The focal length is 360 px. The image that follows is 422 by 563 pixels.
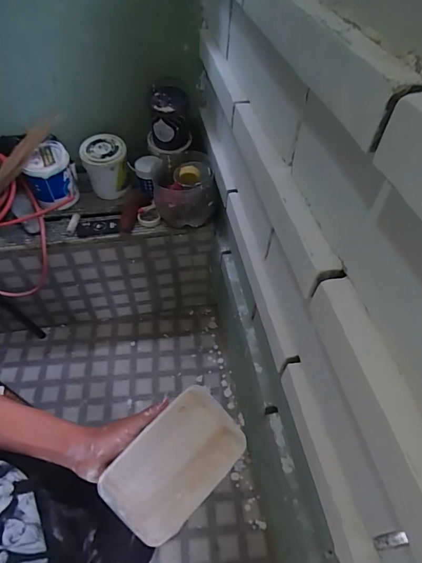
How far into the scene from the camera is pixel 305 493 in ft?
2.810

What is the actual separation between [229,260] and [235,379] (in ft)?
1.930

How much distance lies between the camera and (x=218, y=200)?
1391 mm

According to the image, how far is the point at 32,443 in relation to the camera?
1.425ft

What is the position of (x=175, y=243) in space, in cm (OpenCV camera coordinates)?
(-14.4, -15.2, 144.2)

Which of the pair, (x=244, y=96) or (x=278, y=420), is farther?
(x=244, y=96)

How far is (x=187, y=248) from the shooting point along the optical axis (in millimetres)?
1503

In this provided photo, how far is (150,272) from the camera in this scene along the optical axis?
1.536m

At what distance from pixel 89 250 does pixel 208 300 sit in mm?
639

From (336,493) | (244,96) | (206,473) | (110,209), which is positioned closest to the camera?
(206,473)

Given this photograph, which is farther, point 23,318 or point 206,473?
point 23,318

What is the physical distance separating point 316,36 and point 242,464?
4.494 ft

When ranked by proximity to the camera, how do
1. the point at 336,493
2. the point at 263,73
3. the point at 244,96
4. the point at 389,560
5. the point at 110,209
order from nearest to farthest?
the point at 389,560 < the point at 336,493 < the point at 263,73 < the point at 244,96 < the point at 110,209

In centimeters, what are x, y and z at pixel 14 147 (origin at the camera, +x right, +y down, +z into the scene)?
(-70.4, -48.0, 127.7)

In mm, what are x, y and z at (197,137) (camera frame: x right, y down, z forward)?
(-50, -540, 1338)

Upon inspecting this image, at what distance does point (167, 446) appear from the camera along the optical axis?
0.480 metres

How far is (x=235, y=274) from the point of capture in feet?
4.189

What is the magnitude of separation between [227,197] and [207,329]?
76.6cm

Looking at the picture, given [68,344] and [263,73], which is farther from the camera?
[68,344]

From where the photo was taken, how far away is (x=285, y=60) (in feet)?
2.610

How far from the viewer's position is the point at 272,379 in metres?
1.025

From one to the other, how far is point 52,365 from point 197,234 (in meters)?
0.865

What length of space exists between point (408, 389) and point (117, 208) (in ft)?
4.104
